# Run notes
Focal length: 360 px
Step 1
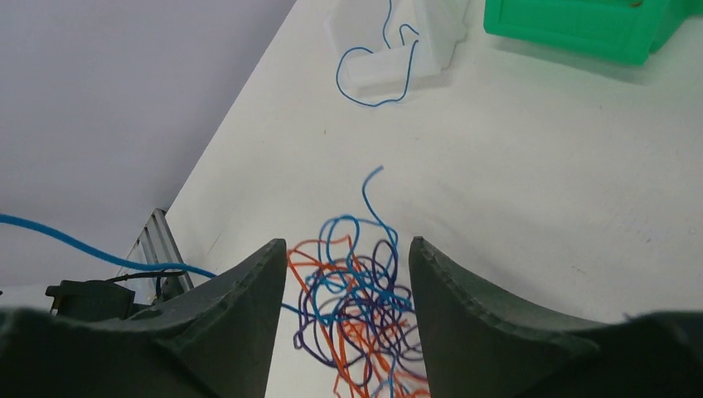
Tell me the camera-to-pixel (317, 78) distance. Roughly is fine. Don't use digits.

nineteen inches

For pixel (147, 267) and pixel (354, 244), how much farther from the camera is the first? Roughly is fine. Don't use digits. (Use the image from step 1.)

eleven inches

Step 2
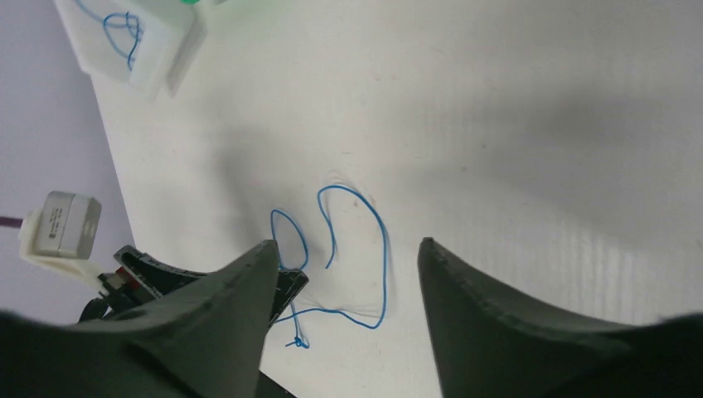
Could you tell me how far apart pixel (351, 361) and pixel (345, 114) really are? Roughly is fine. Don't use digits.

eight inches

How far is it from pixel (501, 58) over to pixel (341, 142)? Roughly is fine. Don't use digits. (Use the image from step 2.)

five inches

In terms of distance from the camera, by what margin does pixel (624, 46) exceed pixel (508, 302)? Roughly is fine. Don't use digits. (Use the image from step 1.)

five inches

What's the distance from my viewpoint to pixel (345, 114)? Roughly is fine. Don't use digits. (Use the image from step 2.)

nine inches

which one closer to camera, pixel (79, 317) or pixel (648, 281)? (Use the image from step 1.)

pixel (648, 281)

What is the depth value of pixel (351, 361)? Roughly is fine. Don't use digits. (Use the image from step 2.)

twelve inches

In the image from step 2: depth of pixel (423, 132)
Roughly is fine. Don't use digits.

eight inches

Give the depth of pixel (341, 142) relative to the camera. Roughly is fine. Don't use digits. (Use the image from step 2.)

ten inches

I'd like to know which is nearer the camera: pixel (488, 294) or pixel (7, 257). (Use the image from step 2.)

pixel (488, 294)

